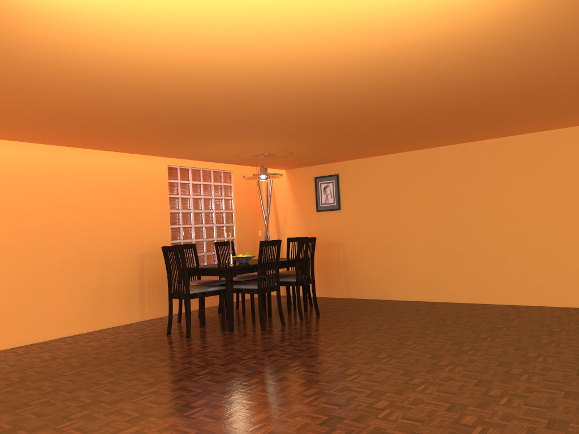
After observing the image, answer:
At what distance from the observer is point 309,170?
260 inches

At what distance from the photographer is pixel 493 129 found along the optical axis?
15.3ft

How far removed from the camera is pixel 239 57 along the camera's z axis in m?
2.41

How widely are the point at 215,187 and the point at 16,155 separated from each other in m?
2.44

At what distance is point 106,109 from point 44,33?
1228 mm

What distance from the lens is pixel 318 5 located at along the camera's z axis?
6.23 ft

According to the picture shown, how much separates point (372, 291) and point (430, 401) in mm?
3623

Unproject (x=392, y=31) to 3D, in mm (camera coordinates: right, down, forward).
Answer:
(451, -811, 2190)

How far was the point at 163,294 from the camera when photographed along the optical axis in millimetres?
5611

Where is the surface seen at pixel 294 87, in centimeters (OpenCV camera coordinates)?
(3, -76, 297)

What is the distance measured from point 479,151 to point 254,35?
12.5 ft

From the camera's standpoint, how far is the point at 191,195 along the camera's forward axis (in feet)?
19.9

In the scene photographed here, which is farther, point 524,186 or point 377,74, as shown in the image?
point 524,186

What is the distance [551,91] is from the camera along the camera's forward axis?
133 inches

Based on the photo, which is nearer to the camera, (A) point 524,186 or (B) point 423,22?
(B) point 423,22

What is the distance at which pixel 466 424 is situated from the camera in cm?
214

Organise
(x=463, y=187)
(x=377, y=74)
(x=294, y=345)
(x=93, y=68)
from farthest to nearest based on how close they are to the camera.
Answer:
(x=463, y=187), (x=294, y=345), (x=377, y=74), (x=93, y=68)

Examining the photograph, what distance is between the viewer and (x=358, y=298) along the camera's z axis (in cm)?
617

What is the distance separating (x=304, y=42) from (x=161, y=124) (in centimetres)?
178

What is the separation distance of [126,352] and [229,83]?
7.54 ft

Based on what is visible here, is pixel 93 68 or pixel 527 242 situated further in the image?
pixel 527 242

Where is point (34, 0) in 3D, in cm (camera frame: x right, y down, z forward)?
(-89, -75, 174)

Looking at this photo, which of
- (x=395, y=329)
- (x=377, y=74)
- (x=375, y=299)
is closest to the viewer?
(x=377, y=74)
